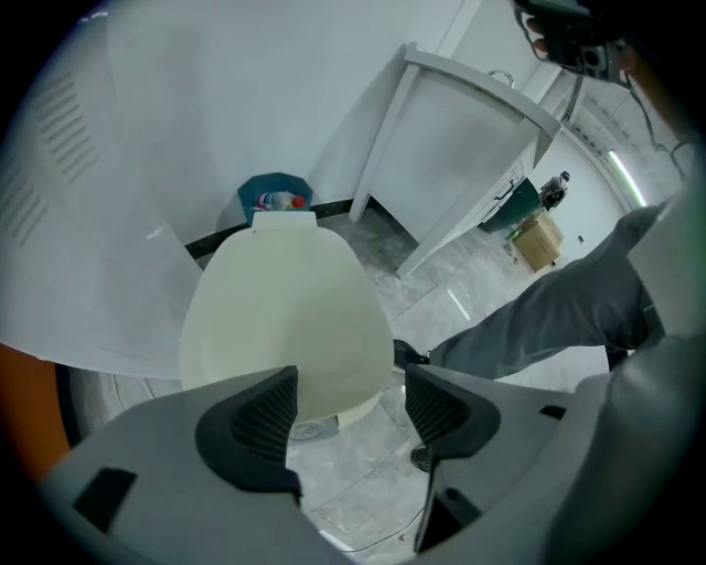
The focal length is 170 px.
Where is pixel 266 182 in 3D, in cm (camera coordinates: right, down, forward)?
(-29.4, -35.6, 48.8)

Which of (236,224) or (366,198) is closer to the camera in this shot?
(236,224)

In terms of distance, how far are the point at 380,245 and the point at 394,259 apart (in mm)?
109

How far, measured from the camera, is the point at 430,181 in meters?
0.49

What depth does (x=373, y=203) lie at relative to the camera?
0.98m

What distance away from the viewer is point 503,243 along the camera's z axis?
150.8 cm

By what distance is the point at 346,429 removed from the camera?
45.7cm

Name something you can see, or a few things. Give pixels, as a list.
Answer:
- cream trash bin [281,315]
- curved white wall [222,100]

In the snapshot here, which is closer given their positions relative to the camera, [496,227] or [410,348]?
[410,348]

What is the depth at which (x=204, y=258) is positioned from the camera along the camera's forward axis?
560mm

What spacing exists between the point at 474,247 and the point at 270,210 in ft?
4.90

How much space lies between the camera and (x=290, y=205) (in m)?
0.44

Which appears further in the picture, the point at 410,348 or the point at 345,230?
the point at 345,230

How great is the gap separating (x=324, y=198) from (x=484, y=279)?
1213mm

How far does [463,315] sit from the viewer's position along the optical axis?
815 millimetres

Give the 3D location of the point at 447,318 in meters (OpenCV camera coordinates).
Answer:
(0.492, 0.172, 0.772)

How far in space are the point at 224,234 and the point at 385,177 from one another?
70.5cm

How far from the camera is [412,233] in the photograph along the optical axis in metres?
0.66
